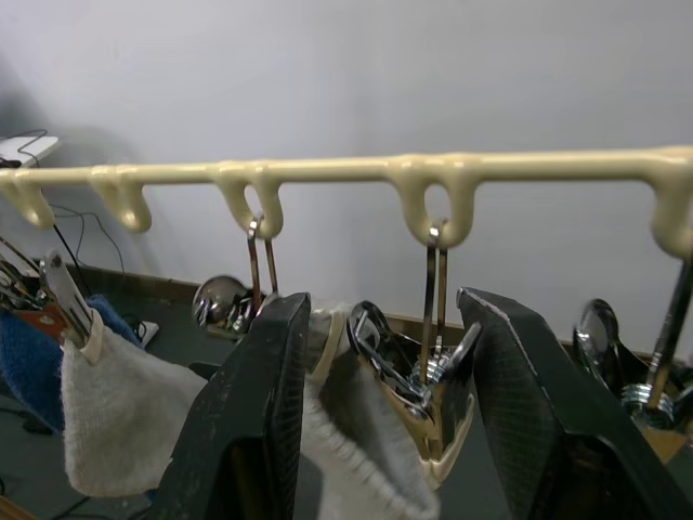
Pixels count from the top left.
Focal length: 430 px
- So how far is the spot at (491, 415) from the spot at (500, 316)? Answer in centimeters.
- 1.9 cm
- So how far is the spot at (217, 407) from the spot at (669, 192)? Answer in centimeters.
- 10.5 cm
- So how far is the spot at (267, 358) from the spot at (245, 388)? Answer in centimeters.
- 0.7 cm
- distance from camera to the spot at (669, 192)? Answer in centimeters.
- 9.6 cm
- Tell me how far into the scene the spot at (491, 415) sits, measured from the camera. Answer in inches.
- 3.2 in
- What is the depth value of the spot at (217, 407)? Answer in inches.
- 2.5 in
